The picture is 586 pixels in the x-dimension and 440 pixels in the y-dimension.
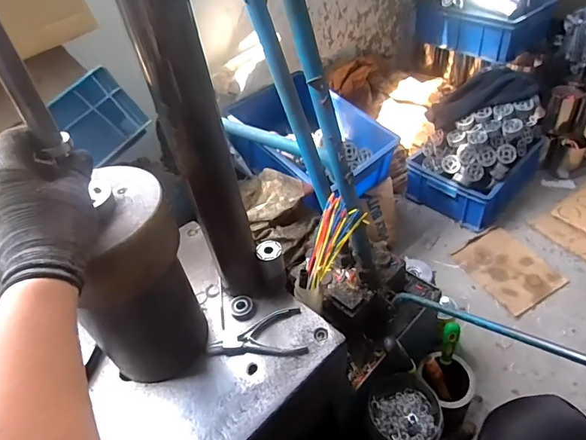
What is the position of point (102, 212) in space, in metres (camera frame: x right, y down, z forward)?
(-0.191, -0.007, 0.440)

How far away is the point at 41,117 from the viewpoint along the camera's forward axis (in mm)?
382

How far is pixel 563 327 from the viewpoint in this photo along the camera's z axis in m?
1.034

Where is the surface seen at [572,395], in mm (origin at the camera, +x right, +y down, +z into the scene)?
(609, 382, 896)

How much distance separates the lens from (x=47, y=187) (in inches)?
14.38

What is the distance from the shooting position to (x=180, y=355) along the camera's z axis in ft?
1.897

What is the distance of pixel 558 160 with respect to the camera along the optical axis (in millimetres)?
1413

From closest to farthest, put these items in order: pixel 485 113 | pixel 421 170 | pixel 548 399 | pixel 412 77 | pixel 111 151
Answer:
pixel 548 399
pixel 111 151
pixel 485 113
pixel 421 170
pixel 412 77

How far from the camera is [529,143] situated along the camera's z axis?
130.3 cm

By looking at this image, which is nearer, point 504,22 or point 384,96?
point 504,22

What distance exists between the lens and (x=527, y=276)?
44.96 inches

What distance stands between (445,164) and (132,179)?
1.006 metres

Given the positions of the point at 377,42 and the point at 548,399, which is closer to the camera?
the point at 548,399

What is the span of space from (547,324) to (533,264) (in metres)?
0.187

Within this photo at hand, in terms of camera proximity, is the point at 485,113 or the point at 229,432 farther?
the point at 485,113

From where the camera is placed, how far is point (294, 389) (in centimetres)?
54.3

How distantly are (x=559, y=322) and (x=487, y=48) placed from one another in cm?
93.9

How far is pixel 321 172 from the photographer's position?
2.195 feet

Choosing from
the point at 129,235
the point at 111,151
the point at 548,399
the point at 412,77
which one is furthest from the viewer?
the point at 412,77

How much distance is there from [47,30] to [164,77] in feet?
1.193

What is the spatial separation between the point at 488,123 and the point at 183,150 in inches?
38.97

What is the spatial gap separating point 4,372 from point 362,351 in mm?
595

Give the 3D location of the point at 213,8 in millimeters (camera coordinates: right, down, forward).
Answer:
(-197, -524, 1069)
